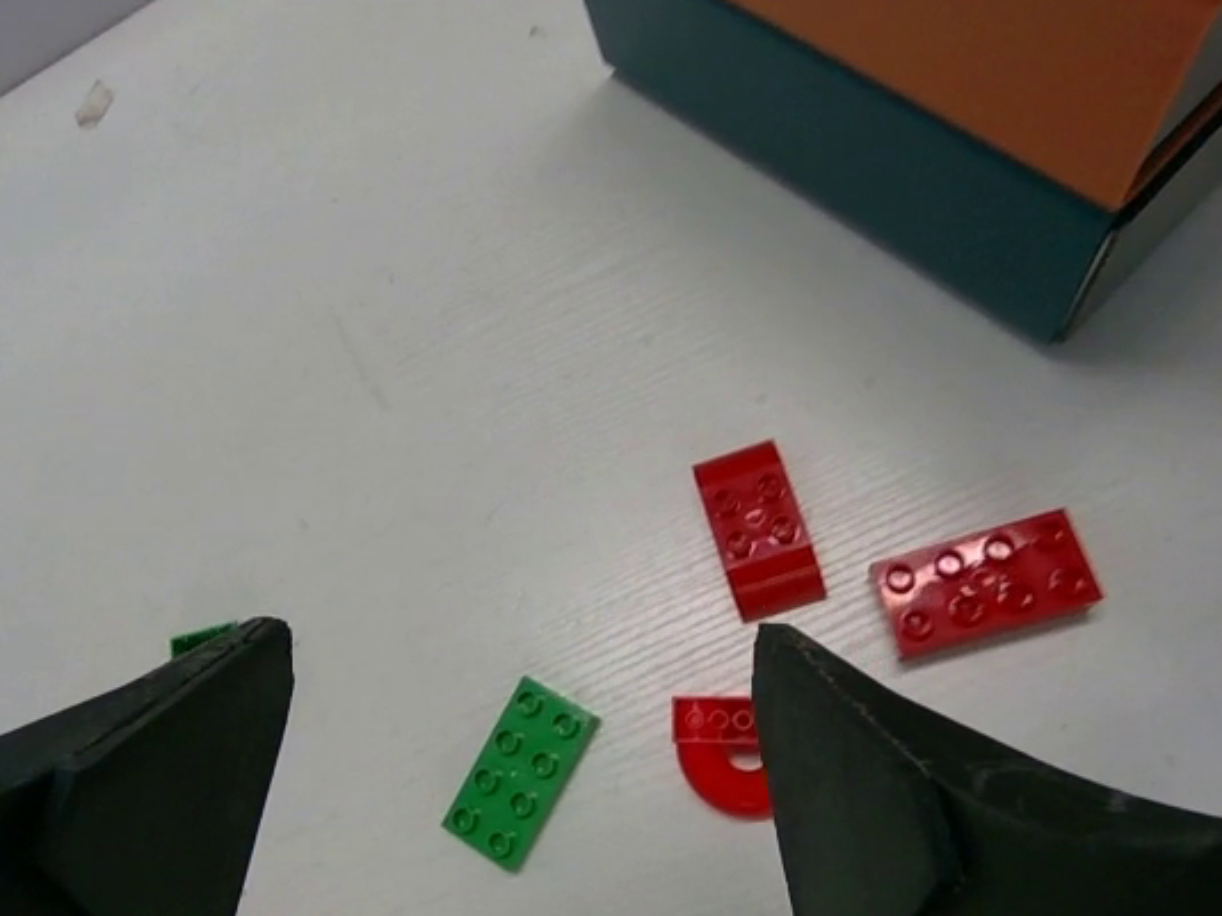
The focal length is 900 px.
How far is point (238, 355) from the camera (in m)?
0.43
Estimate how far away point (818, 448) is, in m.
0.34
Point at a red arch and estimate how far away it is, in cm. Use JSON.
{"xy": [725, 750], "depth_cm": 30.4}
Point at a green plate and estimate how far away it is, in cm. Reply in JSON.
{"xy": [524, 773], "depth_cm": 32.7}
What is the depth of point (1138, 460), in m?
0.30
